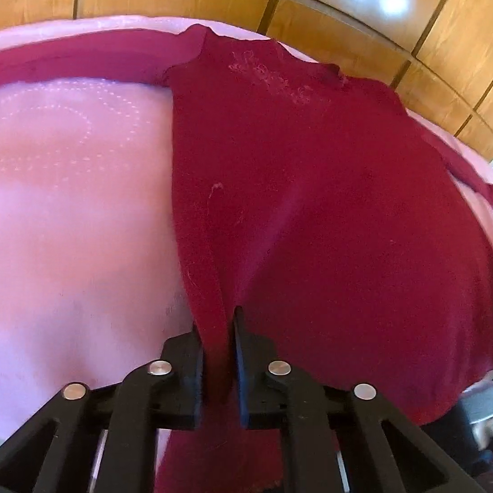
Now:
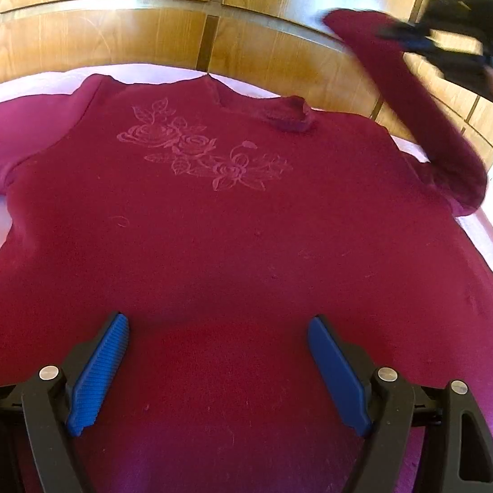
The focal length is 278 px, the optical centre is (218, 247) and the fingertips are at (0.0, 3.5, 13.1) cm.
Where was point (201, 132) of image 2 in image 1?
[278, 75]
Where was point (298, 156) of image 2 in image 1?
[339, 101]
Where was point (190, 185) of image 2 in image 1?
[283, 101]
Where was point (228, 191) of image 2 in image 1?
[302, 107]
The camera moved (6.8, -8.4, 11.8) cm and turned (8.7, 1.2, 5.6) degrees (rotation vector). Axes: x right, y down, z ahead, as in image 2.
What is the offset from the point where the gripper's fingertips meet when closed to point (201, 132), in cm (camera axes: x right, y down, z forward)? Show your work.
In image 1: (278, 75)
Lens distortion: too large to triangulate
Depth ≈ 21.0 cm
Right of the camera ≈ -1.3 cm
Down from the camera ≈ -9.3 cm
From the fingertips = (right, down, depth) - fingertips = (-1.3, -9.3, 21.0) - (0.0, 3.5, 13.1) = (-1.3, -12.8, 7.9) cm
Between the fingers? no
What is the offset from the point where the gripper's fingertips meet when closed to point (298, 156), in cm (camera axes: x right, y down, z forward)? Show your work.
In image 1: (339, 101)
Lens distortion: too large to triangulate
Depth ≈ 20.9 cm
Right of the camera ≈ 6.4 cm
Down from the camera ≈ -7.4 cm
From the fingertips = (right, down, depth) - fingertips = (6.4, -7.4, 20.9) - (0.0, 3.5, 13.1) = (6.4, -10.9, 7.8) cm
Between the fingers? no
